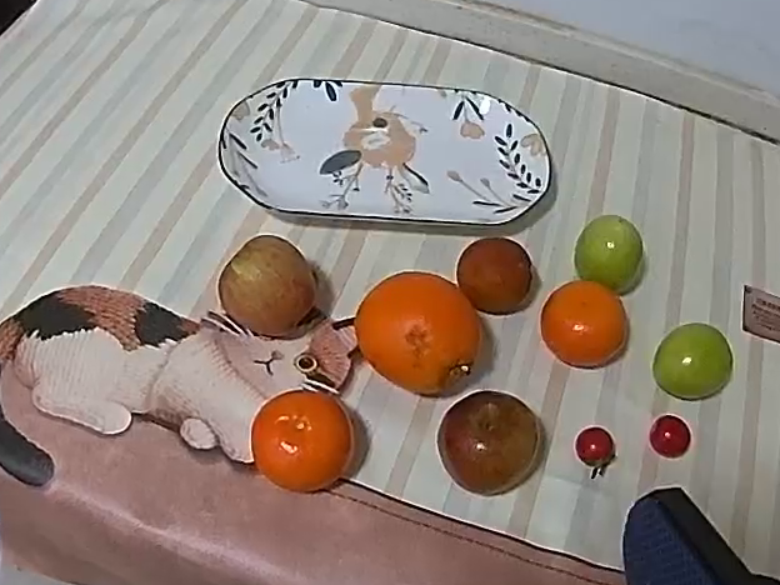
Could a hand that only just wraps around the small orange at <583, 320> manage to wrap around the floral plate at <366, 151>?
No.

In a left-right mirrored copy of the photo, which side of the small orange at <583, 320> is the brown rough fruit at <270, 281> on, left or right?
Right.

If the brown rough fruit at <270, 281> got shoved away from the small orange at <583, 320>, would it move to the right from the camera's view?
No.

Which of the small orange at <583, 320> or the floral plate at <366, 151> would a compact lightbox less easily hold for photographing?
The floral plate.

